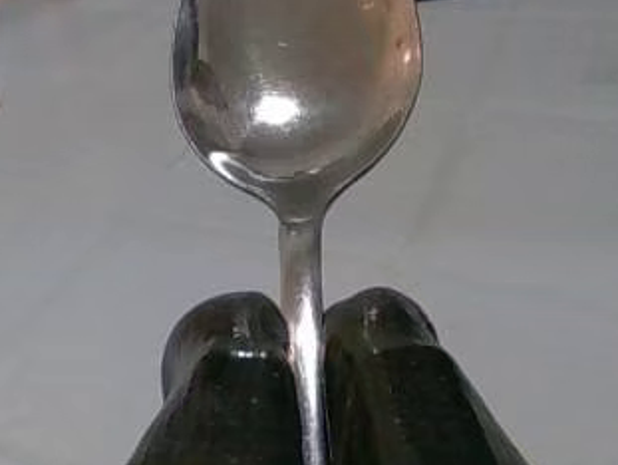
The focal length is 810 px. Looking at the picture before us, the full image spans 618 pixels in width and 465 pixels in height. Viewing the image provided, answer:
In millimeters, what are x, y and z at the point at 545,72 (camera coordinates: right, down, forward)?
(99, -67, 358)

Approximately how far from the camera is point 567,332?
21.2 centimetres

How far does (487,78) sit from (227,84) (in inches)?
10.33

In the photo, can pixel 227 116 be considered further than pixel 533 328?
No

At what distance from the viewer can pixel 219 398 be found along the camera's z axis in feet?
0.23

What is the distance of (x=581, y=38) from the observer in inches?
15.07

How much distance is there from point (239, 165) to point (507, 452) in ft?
0.20

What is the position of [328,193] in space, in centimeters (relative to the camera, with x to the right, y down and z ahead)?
(0.3, -0.5, 11.6)

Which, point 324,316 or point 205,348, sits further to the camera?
point 324,316

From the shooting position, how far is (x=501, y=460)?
0.07 meters

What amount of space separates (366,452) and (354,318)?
2.6 centimetres

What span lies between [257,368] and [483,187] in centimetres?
21.5

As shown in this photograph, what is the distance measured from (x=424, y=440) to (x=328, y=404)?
2.0 centimetres

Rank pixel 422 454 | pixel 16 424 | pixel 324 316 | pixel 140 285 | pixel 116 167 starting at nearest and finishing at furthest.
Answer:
pixel 422 454
pixel 324 316
pixel 16 424
pixel 140 285
pixel 116 167

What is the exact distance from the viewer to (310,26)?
0.393ft

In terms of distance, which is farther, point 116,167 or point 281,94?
point 116,167

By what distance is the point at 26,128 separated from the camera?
394 mm

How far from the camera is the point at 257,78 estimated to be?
0.388 ft

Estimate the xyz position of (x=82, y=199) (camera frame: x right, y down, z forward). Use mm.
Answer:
(-91, -13, 317)

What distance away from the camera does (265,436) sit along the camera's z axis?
67mm

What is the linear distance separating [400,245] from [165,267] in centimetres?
7.7

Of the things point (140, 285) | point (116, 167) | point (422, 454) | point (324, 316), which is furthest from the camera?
point (116, 167)

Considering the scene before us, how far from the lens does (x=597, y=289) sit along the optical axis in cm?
22.5
